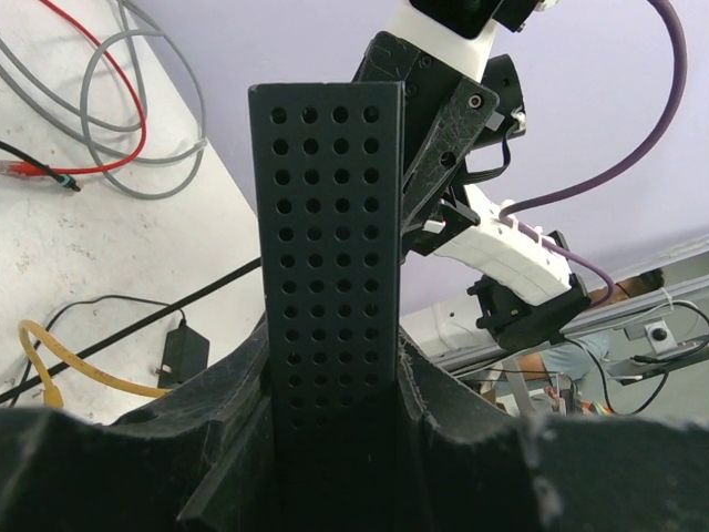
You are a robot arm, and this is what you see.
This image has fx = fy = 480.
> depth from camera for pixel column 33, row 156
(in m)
Maybe 0.501 m.
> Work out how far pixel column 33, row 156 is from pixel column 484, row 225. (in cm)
About 46.4 cm, straight-line.
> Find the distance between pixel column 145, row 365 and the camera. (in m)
Estimated at 0.532 m.
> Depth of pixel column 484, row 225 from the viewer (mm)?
Looks like 412 mm.
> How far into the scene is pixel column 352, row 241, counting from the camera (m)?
I'd estimate 0.086 m.
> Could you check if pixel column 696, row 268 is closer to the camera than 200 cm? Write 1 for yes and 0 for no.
1
